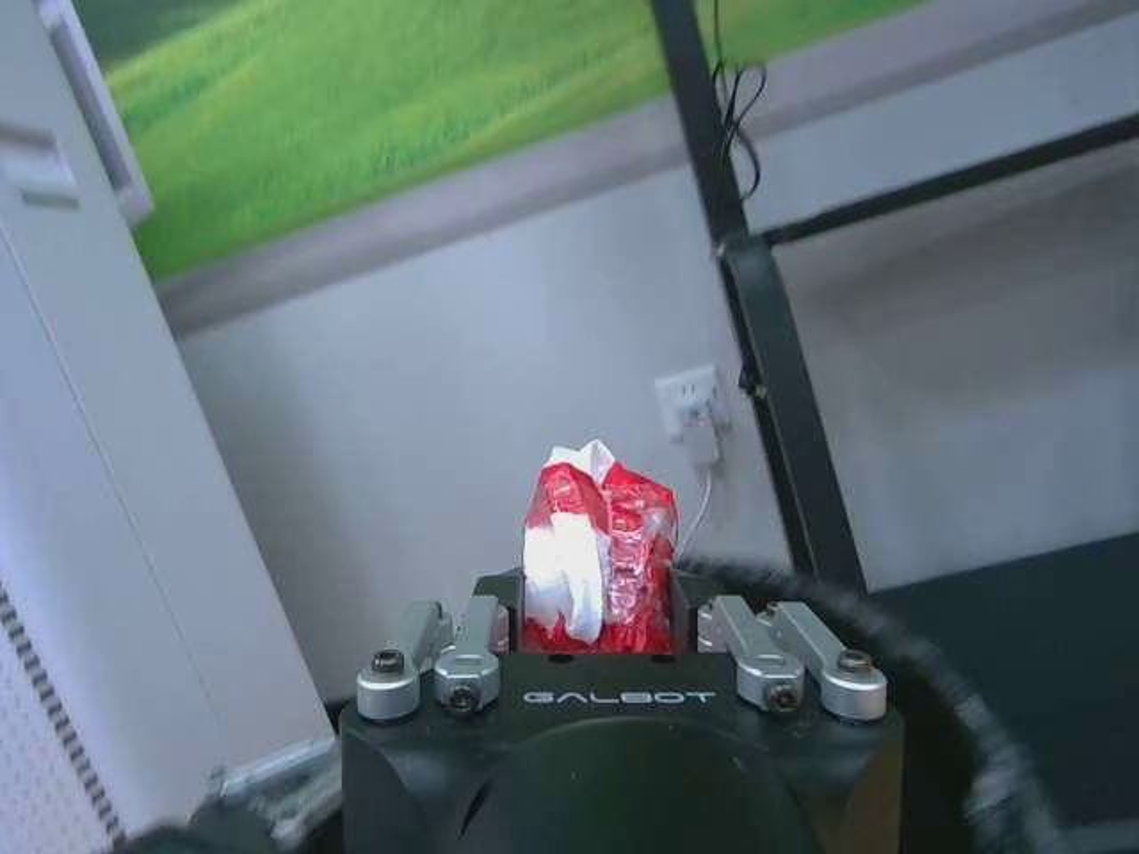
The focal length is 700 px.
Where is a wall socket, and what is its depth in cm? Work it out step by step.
Position in the image: (686, 390)
Endpoints: (661, 411), (721, 395)
Size in the image = √((721 − 661)² + (411 − 395)²) = 62 px
True size ≈ 8.2 cm
Depth = focal length × true size ÷ size in the image = 700 × 8.2 ÷ 62 = 92.6 cm
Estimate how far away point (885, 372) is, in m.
0.894
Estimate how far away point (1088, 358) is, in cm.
85.7
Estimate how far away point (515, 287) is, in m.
0.935
